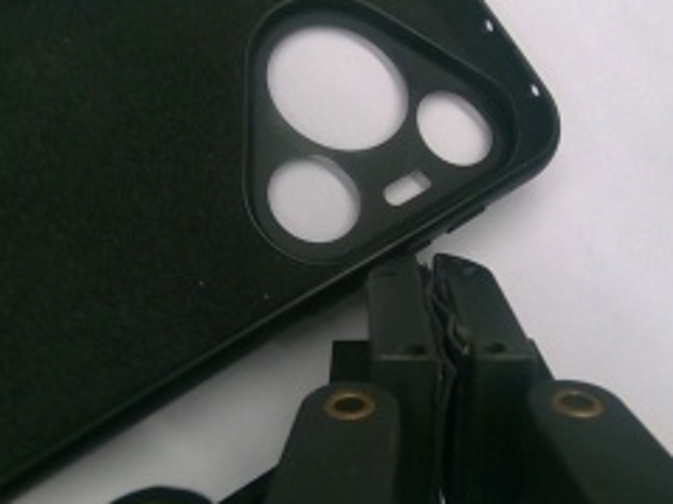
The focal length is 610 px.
Guess how far the surface at (x=29, y=353) is from the lens. Round it. Answer in a sentence. From the lens, the surface at (x=29, y=353) is about 8 cm away.
Measure the straight-line distance from the surface at (x=488, y=26) to the surface at (x=108, y=429). Round it. Answer in a sentence. Taking depth into account, the surface at (x=488, y=26) and the surface at (x=108, y=429) are 10 cm apart.
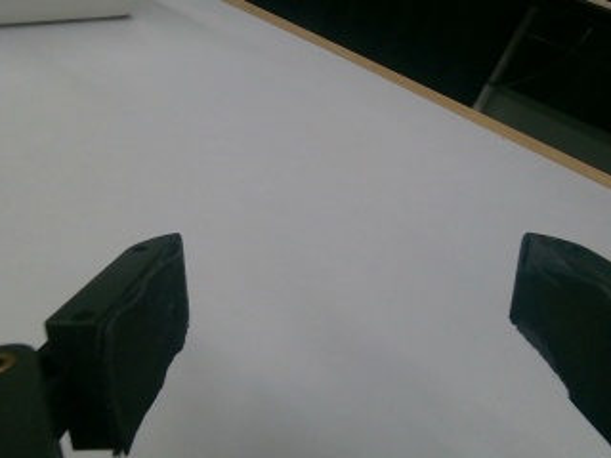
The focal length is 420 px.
Guess how far the surface at (x=260, y=86) is from the lens. Round it. Answer in a sentence. From the lens, the surface at (x=260, y=86) is about 35 cm away.
Measure the straight-line distance from the surface at (x=499, y=71) to the surface at (x=8, y=201). Round it. Answer in a sentence. Taking depth into account, the surface at (x=499, y=71) and the surface at (x=8, y=201) are 167 cm apart.
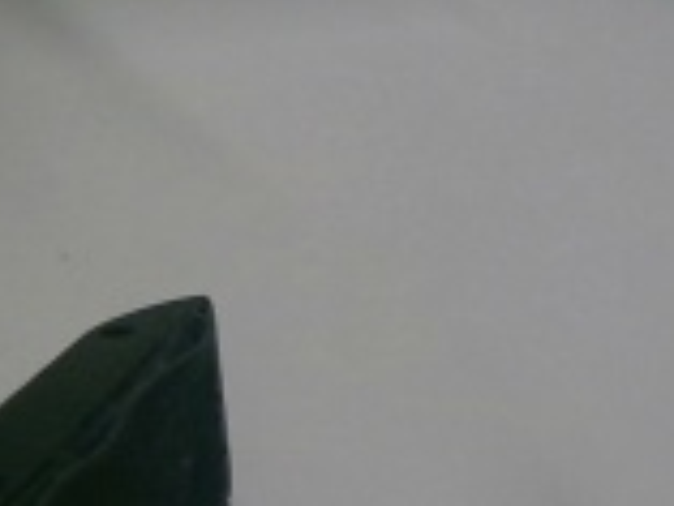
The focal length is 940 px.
Guess how far the surface at (x=156, y=345) is from the lens. Round it. Answer in a sentence. From the lens, the surface at (x=156, y=345) is about 9 cm away.
Measure the straight-line distance from the surface at (x=268, y=156) to the surface at (x=628, y=27). Round it. Answer in a sentence. Taking depth into account, the surface at (x=268, y=156) and the surface at (x=628, y=27) are 21 cm apart.
